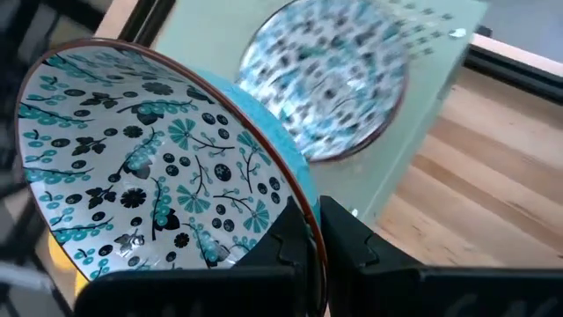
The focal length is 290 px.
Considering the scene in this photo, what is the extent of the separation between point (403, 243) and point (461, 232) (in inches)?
2.66

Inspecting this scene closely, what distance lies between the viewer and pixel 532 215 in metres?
0.314

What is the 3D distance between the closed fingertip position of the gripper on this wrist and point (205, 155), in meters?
0.064

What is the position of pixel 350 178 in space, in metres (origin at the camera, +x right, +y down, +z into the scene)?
(0.055, 0.016, 0.245)

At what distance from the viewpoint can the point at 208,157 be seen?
14.2cm

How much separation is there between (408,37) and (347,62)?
0.077 meters

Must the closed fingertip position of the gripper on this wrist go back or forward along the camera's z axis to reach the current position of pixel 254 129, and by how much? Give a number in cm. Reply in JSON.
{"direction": "back", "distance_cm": 2.8}

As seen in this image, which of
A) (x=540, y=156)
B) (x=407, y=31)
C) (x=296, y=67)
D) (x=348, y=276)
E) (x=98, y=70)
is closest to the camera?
(x=348, y=276)

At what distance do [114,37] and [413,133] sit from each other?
0.667 meters

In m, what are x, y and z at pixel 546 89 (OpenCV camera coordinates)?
(0.294, -0.079, 0.319)

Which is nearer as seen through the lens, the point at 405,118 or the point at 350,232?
the point at 350,232

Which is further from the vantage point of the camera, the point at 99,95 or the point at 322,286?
the point at 99,95

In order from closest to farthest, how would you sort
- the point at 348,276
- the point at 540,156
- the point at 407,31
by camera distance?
the point at 348,276 < the point at 407,31 < the point at 540,156

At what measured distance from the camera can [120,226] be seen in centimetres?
14.9

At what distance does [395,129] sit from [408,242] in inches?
7.33

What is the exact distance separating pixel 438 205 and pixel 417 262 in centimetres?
33.1

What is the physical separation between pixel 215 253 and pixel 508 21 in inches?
17.11

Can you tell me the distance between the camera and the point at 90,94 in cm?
12.6

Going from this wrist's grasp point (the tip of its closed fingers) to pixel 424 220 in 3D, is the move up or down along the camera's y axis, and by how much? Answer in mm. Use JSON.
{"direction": "down", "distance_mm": 58}

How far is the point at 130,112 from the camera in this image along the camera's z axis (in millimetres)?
136

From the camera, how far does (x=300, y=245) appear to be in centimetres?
6.7

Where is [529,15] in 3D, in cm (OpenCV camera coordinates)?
(30.0, -17.8, 35.0)

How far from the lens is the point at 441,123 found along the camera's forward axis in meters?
0.361

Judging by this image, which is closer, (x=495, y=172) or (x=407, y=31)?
(x=407, y=31)

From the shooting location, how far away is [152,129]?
0.141 metres

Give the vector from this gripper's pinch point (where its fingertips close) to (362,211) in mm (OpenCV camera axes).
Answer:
(53, 25, 129)

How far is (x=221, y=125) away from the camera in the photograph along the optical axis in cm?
13.1
